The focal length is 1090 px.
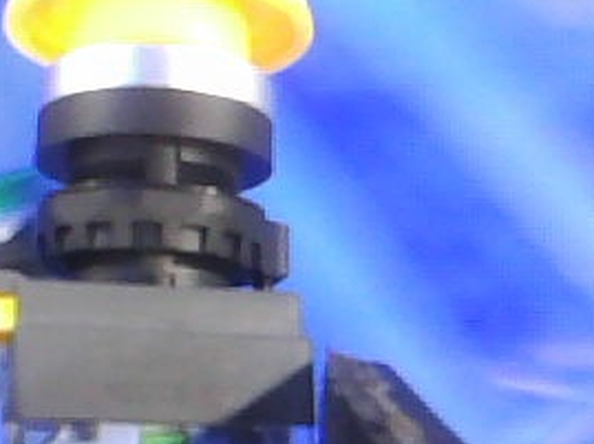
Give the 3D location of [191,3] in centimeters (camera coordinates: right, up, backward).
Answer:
(-1.2, 2.5, -12.2)

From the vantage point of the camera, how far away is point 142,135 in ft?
0.39

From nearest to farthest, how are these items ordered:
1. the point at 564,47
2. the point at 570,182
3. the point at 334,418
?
the point at 334,418, the point at 570,182, the point at 564,47

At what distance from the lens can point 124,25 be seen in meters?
0.12

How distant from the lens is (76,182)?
12.2cm

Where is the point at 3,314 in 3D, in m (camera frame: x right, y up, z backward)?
(-0.030, -0.010, -0.110)

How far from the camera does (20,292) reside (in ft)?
0.36

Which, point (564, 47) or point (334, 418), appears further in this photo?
point (564, 47)

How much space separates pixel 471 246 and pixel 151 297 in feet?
0.65

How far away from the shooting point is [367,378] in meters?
0.11

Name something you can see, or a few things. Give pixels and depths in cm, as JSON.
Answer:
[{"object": "yellow button", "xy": [157, 12], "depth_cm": 12.1}]

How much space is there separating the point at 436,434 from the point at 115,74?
51 millimetres

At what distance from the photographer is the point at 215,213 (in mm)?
117

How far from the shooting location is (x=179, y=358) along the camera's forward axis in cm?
10.9

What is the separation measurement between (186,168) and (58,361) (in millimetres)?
26

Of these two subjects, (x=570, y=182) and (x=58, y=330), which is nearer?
(x=58, y=330)

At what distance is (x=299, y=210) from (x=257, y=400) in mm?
139

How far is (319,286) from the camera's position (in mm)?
241
